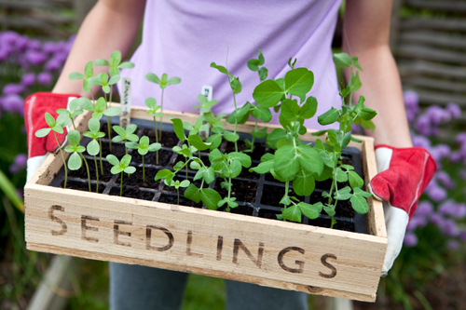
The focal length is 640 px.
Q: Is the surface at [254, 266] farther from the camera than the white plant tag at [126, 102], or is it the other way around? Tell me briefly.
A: The more distant is the white plant tag at [126, 102].
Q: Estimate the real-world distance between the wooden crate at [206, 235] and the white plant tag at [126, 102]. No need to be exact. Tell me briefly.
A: Estimated: 10 inches.
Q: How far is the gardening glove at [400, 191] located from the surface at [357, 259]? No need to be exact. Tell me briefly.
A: Approximately 5 inches.
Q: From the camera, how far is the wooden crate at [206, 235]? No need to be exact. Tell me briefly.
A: 28 inches or so.
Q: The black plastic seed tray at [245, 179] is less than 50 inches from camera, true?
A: Yes.
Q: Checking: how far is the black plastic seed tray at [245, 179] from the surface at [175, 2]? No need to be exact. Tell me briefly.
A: roughly 10 inches
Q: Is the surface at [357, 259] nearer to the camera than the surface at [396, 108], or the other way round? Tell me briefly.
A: I'd say the surface at [357, 259].
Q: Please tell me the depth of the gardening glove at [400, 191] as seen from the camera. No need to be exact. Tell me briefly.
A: The gardening glove at [400, 191] sits about 31 inches away.
